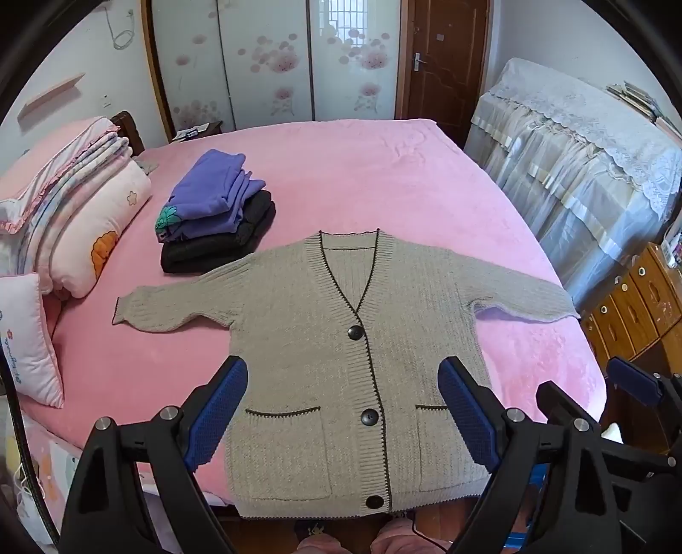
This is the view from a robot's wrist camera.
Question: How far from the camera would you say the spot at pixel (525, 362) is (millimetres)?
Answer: I'd say 436mm.

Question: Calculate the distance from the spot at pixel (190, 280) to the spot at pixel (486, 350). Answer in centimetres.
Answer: They're about 70.1cm apart.

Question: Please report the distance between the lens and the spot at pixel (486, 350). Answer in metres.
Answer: Close to 0.463m.

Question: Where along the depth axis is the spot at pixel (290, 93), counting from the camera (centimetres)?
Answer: Looks like 164.0cm.

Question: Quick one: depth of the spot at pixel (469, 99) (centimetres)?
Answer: It's about 194.7cm away.

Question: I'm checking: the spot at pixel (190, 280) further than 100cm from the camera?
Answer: No

